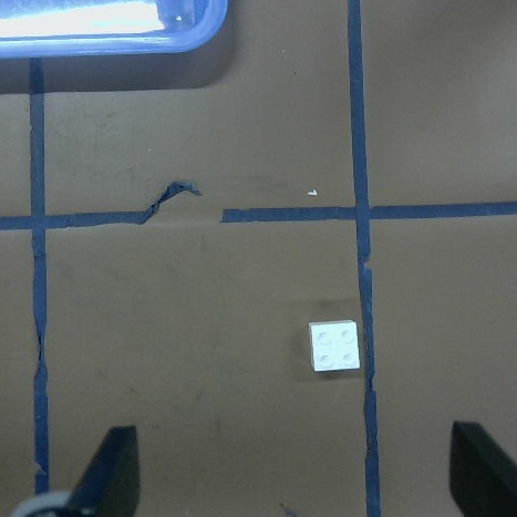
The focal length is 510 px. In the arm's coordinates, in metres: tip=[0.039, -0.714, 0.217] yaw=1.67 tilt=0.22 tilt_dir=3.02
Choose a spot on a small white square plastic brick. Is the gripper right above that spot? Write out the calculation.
Small white square plastic brick: pixel (333, 339)
Spot straight below the gripper: (257, 361)
Error right in the picture: about 0.052 m
Error up in the picture: about 0.017 m
Picture right, in the arm's axes = (cos(yaw), sin(yaw)) = (cos(1.67), sin(1.67)) = (-0.099, 0.995)
Picture up, in the arm's axes = (-sin(yaw), cos(yaw)) = (-0.995, -0.099)
Move = error right * picture right + error up * picture up = 0.052 * (-0.099, 0.995) + 0.017 * (-0.995, -0.099) = (-0.022, 0.050) m
Target = tip + move = (0.039, -0.714) + (-0.022, 0.050) = (0.017, -0.664) m
Distance to move = sqrt((-0.022)^2 + 0.050^2) = 0.055 m
Lined up (within 0.02 m)? 0.055 >= 0.02, so no
